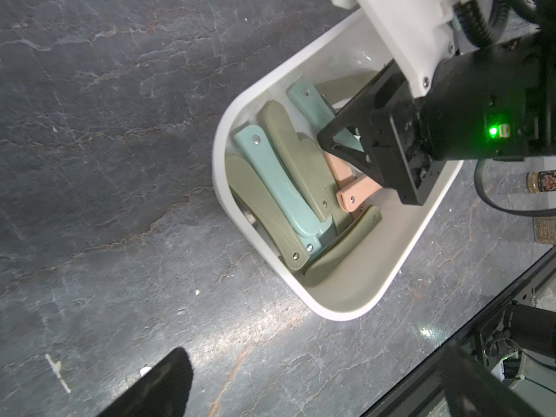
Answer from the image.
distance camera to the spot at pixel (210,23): 0.212 m
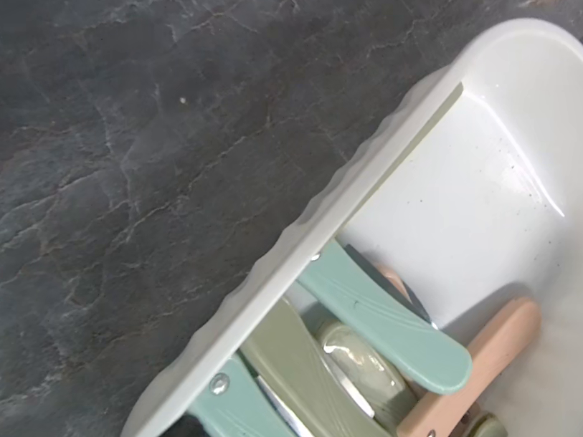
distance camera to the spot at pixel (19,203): 0.190 m
